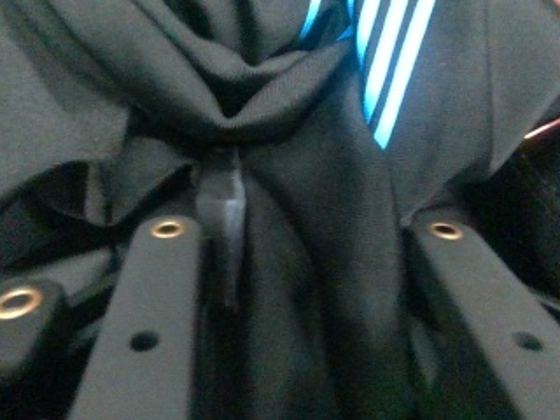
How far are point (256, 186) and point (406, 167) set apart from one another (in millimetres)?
37

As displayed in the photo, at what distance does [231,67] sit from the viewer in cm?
9.3

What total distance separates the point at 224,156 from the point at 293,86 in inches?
0.97

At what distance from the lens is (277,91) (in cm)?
9.3

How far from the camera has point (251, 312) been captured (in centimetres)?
8.6

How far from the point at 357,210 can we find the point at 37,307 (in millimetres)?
64

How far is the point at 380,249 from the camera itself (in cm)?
8.1

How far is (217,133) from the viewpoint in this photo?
0.314ft

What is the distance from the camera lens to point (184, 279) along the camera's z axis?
0.211 ft

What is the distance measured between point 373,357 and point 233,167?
54mm

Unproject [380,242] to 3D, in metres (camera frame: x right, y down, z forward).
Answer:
(0.021, 0.007, 0.082)

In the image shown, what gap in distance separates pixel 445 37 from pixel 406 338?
68 mm

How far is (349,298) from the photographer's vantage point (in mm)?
82

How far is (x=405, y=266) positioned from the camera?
0.081 metres

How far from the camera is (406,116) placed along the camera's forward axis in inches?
3.60

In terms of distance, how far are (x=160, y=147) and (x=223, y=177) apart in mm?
21

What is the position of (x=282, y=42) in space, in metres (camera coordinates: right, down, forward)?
(0.001, -0.045, 0.101)

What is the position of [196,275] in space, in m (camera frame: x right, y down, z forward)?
(-0.015, 0.011, 0.066)

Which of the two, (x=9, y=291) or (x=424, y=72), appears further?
(x=424, y=72)

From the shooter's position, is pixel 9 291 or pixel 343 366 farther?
pixel 343 366
